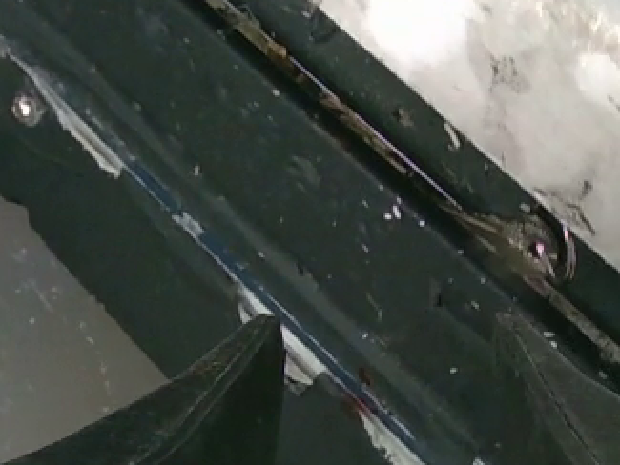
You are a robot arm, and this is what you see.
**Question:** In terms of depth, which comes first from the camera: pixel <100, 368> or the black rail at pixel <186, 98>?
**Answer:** Looks like the black rail at pixel <186, 98>.

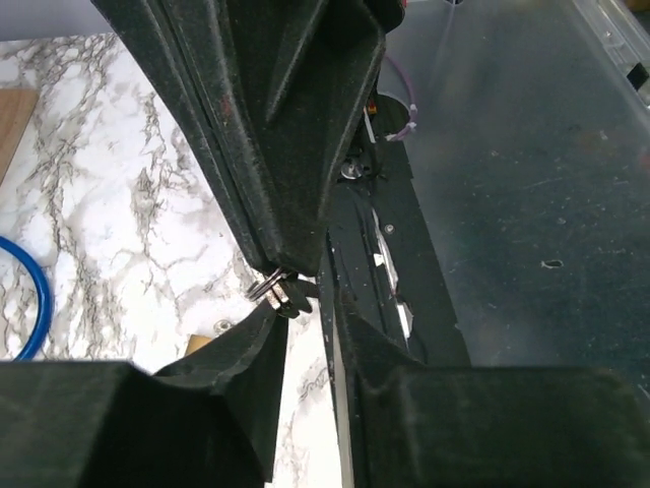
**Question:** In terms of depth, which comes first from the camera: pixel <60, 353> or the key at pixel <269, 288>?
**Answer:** Looks like the key at pixel <269, 288>.

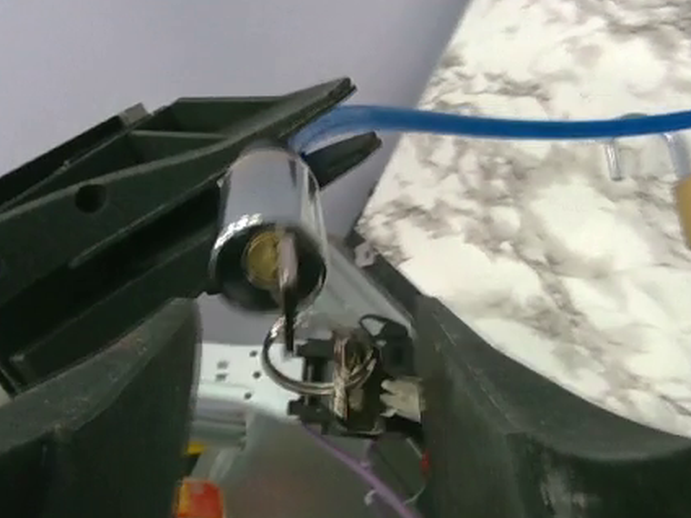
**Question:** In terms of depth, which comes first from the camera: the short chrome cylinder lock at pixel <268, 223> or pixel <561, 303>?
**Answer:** Looks like the short chrome cylinder lock at pixel <268, 223>.

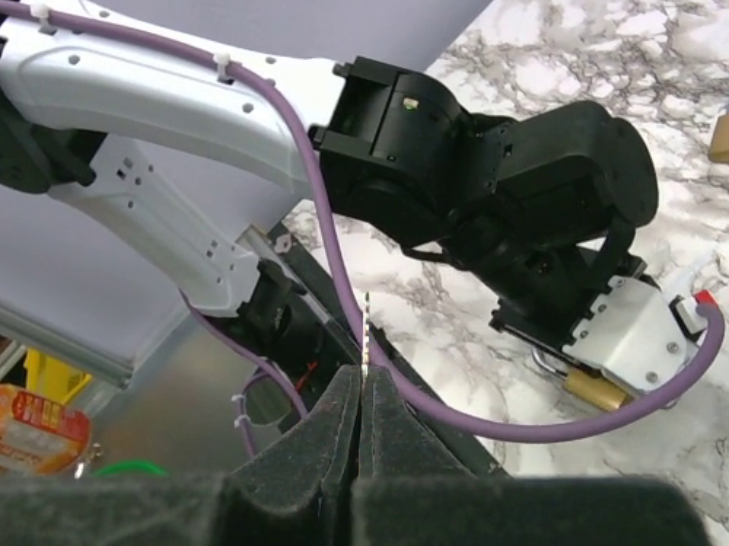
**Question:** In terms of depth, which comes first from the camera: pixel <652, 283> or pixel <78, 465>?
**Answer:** Looks like pixel <652, 283>.

